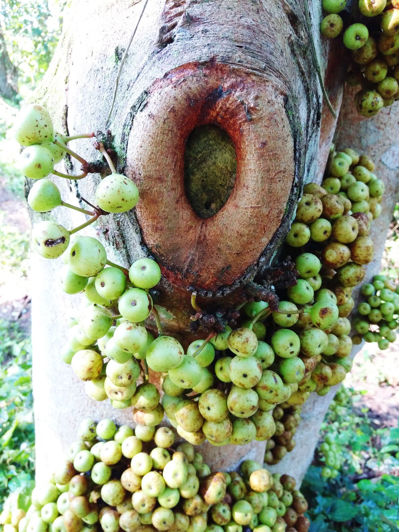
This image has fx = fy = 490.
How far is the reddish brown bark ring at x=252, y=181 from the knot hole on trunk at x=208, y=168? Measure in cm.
4.3 cm
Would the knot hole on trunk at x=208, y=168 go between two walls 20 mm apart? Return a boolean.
false
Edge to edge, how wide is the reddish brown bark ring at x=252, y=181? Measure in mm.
118 mm
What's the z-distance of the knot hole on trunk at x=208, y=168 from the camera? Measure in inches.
14.7 in
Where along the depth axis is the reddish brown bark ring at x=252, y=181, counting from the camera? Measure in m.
0.349 m
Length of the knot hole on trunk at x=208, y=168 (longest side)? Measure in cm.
7.2 cm
